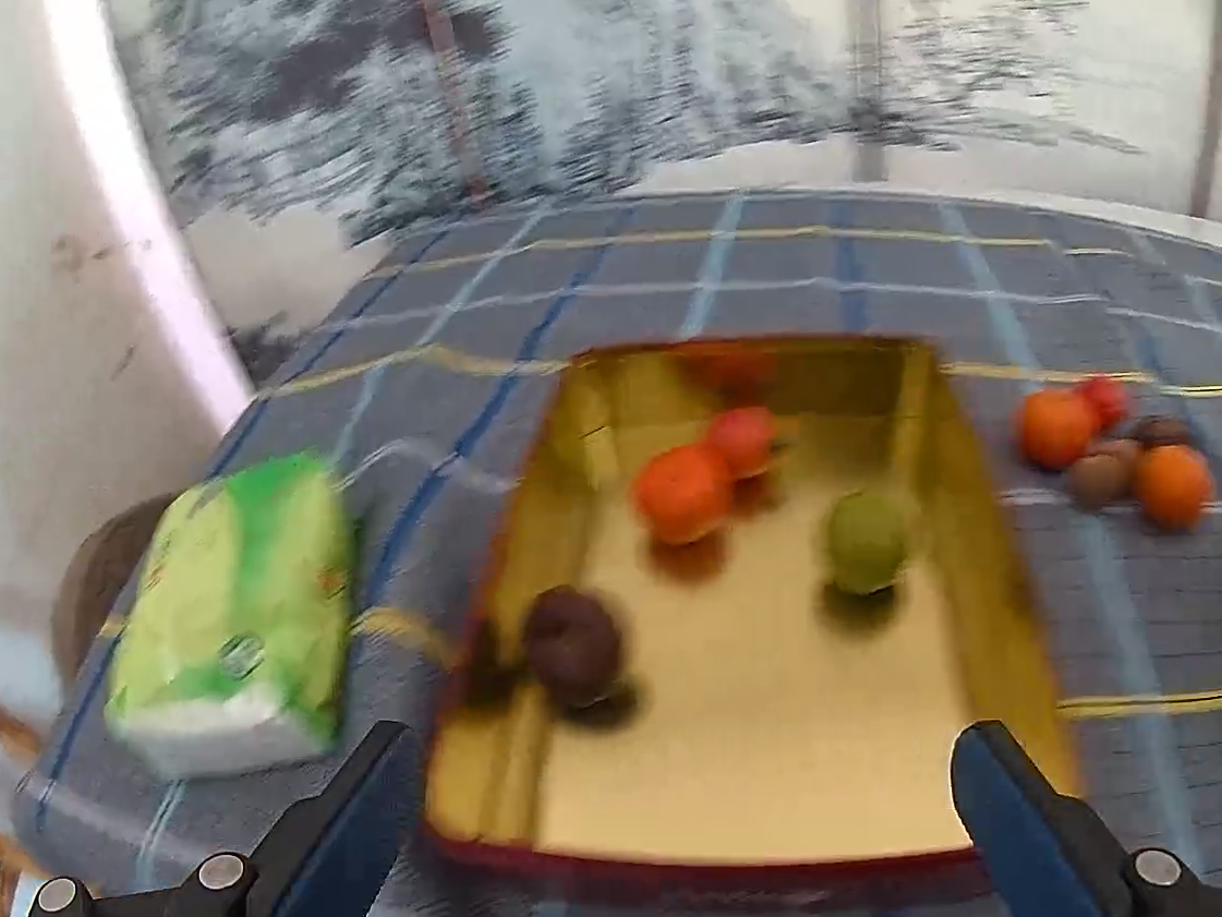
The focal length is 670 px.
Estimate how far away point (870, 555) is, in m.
0.237
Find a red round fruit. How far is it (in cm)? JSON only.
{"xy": [741, 443], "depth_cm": 29.0}
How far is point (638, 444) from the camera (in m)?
0.333
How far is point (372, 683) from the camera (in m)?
0.216
